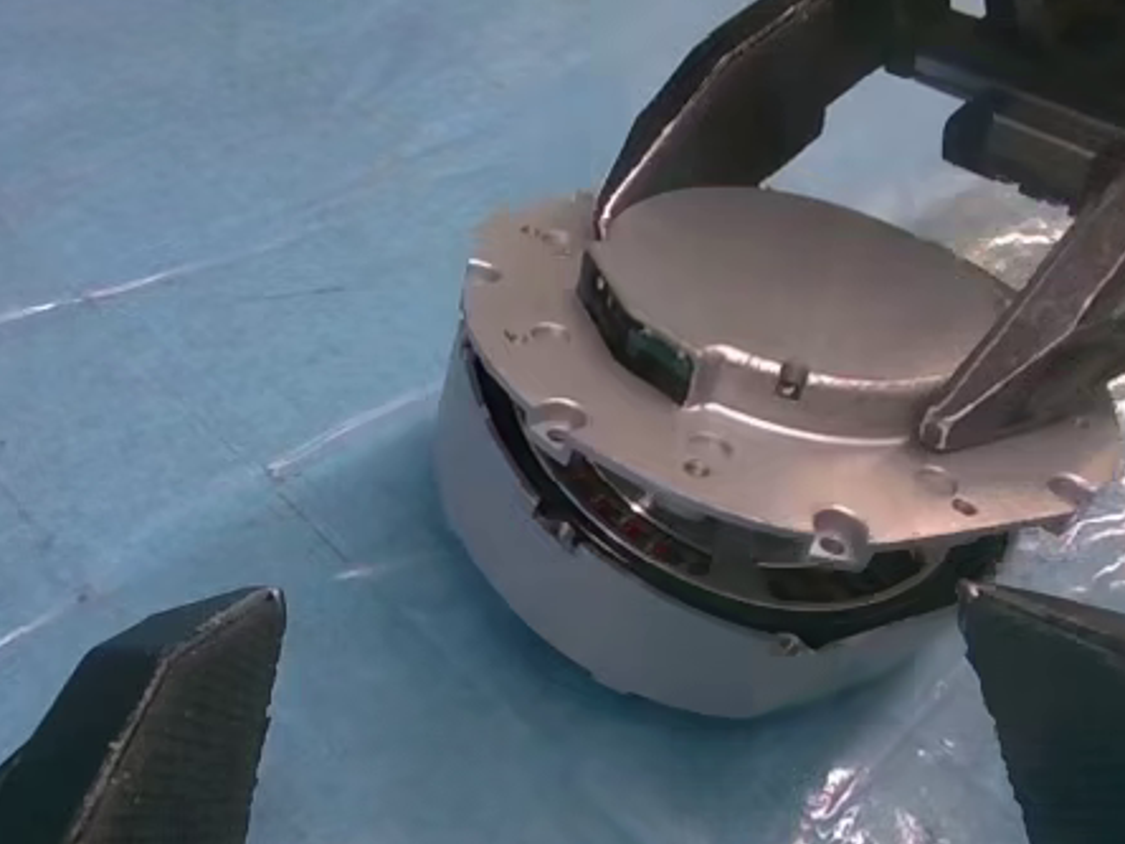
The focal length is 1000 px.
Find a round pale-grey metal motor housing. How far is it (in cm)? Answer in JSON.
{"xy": [687, 472], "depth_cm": 11.2}
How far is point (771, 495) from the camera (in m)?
0.110
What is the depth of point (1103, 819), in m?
0.080
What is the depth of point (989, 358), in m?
0.115
